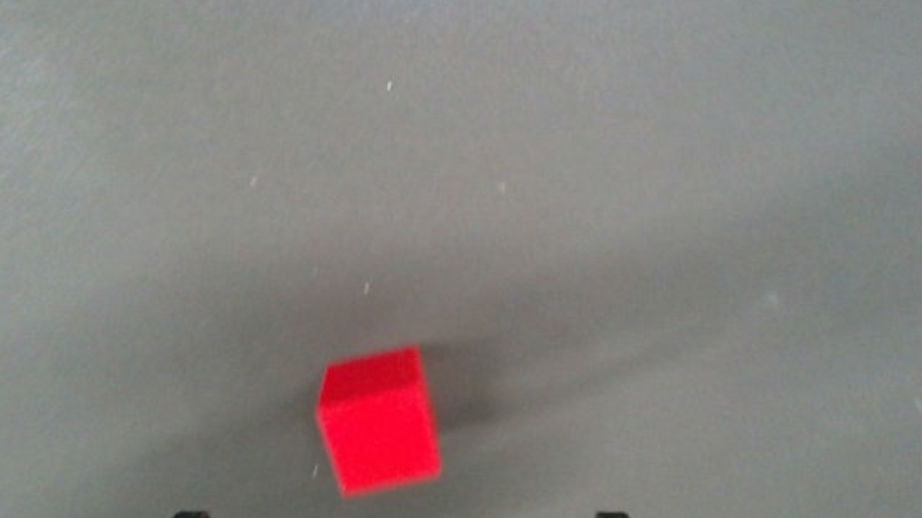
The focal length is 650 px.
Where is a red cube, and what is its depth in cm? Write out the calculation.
Location: (373, 412)
Edge pixels: (362, 356), (390, 487)
Span in the image = sqrt((390 - 362)**2 + (487 - 356)**2) = 134 px
Real span ~ 4.8 cm
Depth = focal length * real span / span in the image = 650 * 4.8 / 134 = 23.3 cm
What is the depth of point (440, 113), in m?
0.22
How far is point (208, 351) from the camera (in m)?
0.24
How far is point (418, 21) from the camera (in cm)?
20.9
